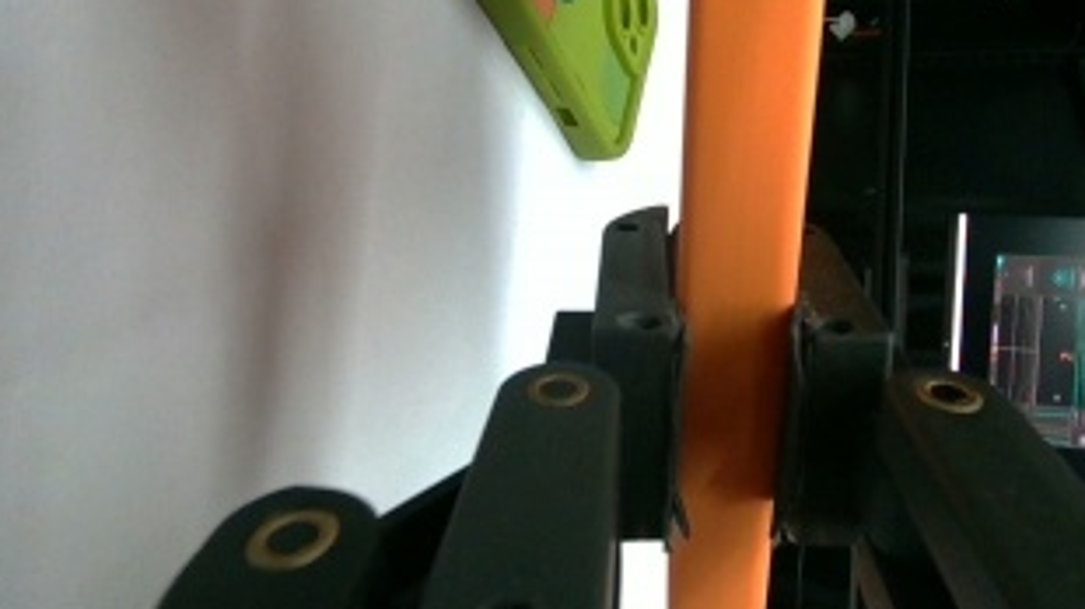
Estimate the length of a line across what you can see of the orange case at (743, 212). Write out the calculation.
Real size: about 1.2 cm
Edges: (683, 209), (802, 215)
Size in the image = sqrt((802 - 683)^2 + (215 - 209)^2) = 119 px
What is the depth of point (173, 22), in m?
0.114
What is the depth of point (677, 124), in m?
0.359
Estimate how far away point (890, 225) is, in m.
1.111
